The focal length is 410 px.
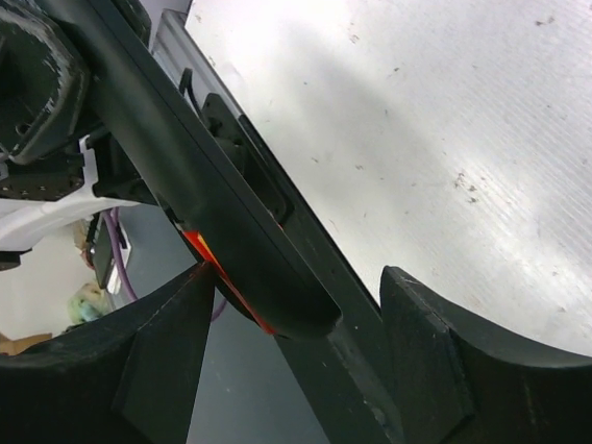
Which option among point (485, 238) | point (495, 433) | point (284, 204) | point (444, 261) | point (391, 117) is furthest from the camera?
point (284, 204)

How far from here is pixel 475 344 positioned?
7.5 cm

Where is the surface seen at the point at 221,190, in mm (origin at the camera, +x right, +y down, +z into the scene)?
(-22, -9, 121)

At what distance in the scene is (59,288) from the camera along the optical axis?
2398 mm

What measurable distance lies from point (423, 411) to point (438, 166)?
0.698 ft

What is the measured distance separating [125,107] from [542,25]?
232mm

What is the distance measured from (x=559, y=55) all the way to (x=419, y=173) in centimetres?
10.8

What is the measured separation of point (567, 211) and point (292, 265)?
0.178m

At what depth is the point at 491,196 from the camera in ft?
0.833

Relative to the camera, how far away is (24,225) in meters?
0.399

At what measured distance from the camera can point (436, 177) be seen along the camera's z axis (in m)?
0.282

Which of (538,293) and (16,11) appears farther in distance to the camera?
(538,293)

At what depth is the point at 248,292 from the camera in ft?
0.432

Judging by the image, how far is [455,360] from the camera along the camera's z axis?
77 mm

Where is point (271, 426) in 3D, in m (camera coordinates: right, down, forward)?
(-0.026, 0.224, 0.447)

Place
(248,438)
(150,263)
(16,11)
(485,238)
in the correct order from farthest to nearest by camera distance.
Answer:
(150,263)
(248,438)
(485,238)
(16,11)

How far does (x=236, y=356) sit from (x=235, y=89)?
0.316 metres

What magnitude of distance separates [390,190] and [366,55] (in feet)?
0.360

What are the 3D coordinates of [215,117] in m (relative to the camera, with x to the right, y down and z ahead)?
(-0.094, -0.123, 0.483)

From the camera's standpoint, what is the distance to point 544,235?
0.231 m

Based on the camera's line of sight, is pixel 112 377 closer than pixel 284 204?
Yes

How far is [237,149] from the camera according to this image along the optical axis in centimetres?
43.4

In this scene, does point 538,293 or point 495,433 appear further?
point 538,293
